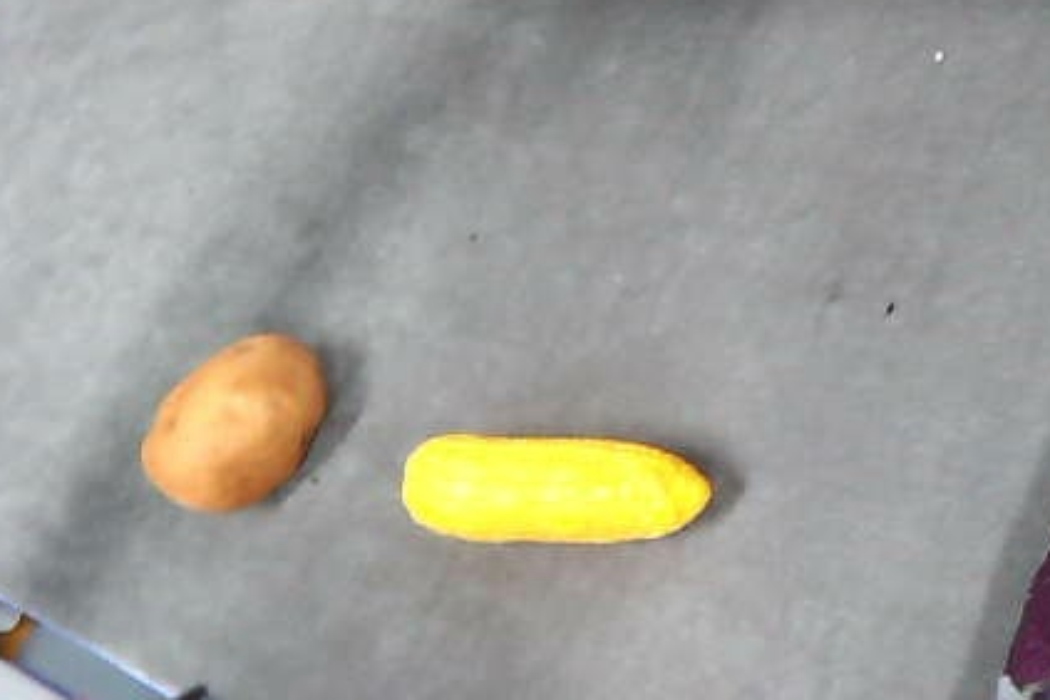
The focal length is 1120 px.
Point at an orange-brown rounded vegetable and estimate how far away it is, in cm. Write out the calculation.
Location: (234, 428)
Endpoints: (169, 495), (311, 353)
Apparent span = sqrt((311 - 169)**2 + (495 - 353)**2) = 201 px
Physical span ~ 9.2 cm
Depth = focal length * physical span / apparent span = 1120 * 9.2 / 201 = 51.3 cm
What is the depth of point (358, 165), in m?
0.60
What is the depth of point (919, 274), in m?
0.43
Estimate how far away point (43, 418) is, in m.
0.65
